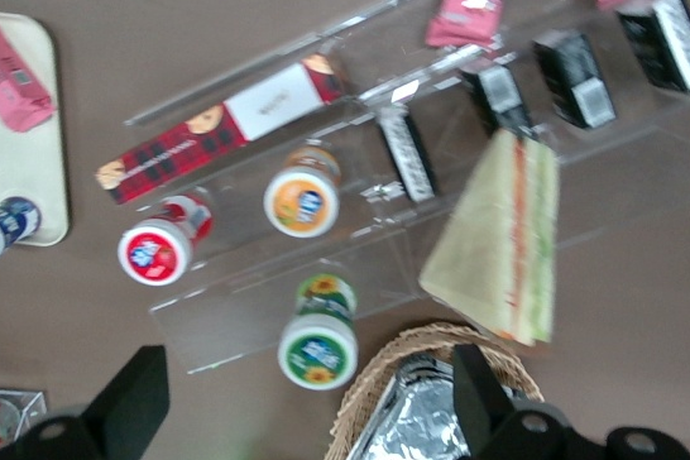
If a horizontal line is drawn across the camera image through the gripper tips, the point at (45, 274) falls above it.
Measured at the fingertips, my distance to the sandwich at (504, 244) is 20.4 centimetres.
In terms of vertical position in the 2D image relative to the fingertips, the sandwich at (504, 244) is further up.
